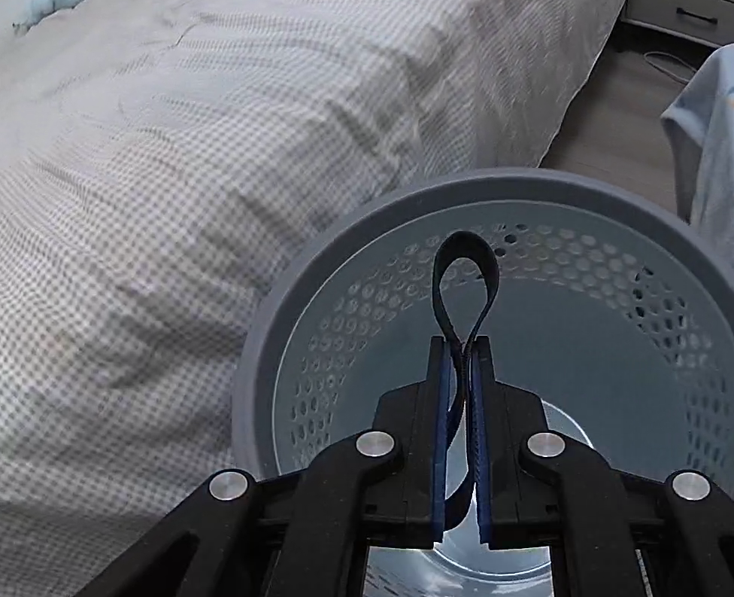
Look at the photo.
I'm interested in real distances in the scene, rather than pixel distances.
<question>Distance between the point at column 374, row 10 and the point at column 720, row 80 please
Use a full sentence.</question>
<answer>Measured point to point, the point at column 374, row 10 and the point at column 720, row 80 are 365 millimetres apart.</answer>
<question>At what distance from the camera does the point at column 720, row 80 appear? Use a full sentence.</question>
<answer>Looking through the camera, the point at column 720, row 80 is about 335 millimetres away.</answer>
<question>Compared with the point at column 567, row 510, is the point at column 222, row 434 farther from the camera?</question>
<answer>yes</answer>
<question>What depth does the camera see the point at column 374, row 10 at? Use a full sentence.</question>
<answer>The point at column 374, row 10 appears at a camera distance of 364 millimetres.</answer>
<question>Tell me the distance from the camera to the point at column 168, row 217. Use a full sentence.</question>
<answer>The distance from the camera to the point at column 168, row 217 is 259 millimetres.</answer>
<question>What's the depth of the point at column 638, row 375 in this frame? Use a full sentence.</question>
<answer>The point at column 638, row 375 is at a depth of 280 millimetres.</answer>
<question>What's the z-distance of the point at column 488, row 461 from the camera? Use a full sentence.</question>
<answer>The estimated depth of the point at column 488, row 461 from the camera is 79 millimetres.</answer>
